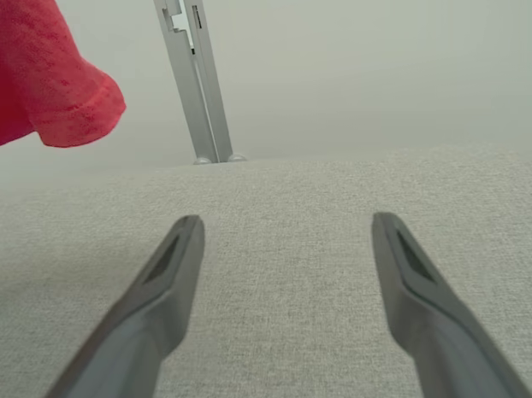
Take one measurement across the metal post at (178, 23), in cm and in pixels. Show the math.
True size ~ 7.7 cm
Opposite edges: (161, 28), (205, 17)
Size in pixels = sqrt((205 - 161)**2 + (28 - 17)**2) = 45 px
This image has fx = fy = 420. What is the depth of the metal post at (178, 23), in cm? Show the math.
Distance = focal length * true size / size in pixels = 420 * 7.7 / 45 = 71.9 cm
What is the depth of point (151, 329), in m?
0.077
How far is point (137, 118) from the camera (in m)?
0.774
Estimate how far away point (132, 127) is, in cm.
78.4
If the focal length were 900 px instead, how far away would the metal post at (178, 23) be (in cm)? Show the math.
Distance = focal length * true size / size in pixels = 900 * 7.7 / 45 = 154.0 cm
